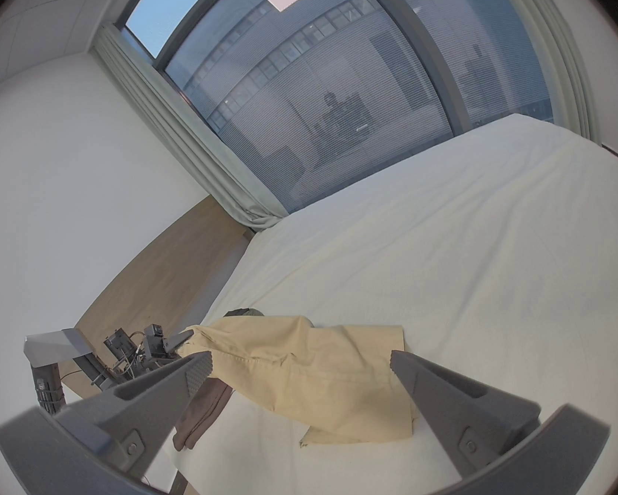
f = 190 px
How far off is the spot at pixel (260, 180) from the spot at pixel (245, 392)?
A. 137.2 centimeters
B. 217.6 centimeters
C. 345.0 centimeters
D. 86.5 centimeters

A. 137.2 centimeters

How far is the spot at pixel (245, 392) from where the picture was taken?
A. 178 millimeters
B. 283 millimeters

B. 283 millimeters

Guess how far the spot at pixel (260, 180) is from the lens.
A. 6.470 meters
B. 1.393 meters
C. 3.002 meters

B. 1.393 meters

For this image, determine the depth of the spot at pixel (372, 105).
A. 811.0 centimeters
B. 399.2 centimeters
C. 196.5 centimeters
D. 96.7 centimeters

D. 96.7 centimeters

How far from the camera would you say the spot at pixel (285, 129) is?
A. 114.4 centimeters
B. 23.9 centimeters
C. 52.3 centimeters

A. 114.4 centimeters

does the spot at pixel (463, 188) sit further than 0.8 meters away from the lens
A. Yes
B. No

B. No

